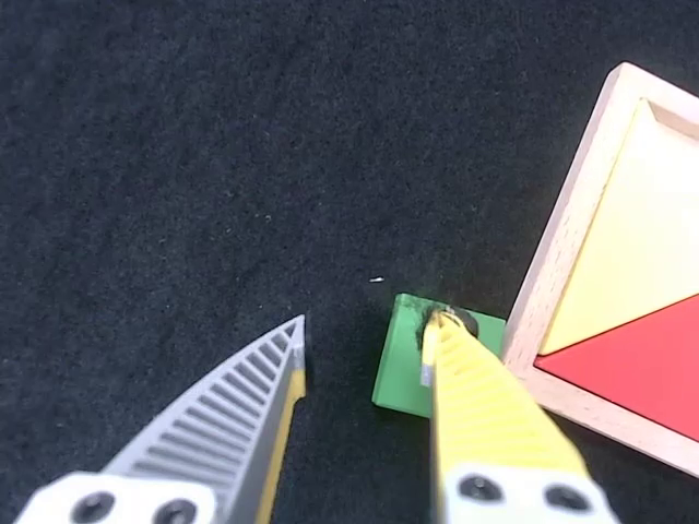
Is the surface at column 203, row 504 nearer the camera than the surface at column 622, row 221 is?
[A] No
[B] Yes
B
between the surface at column 227, row 46 and the surface at column 481, row 359 which is further from camera
[A] the surface at column 481, row 359
[B] the surface at column 227, row 46
B
Depth of the surface at column 362, row 420 from the viewer?
[A] 15.7 cm
[B] 8.8 cm
A
Work out how far the surface at column 470, row 501 is from the camera's viewpoint.
[A] 7.2 cm
[B] 2.3 cm
[C] 4.0 cm
A
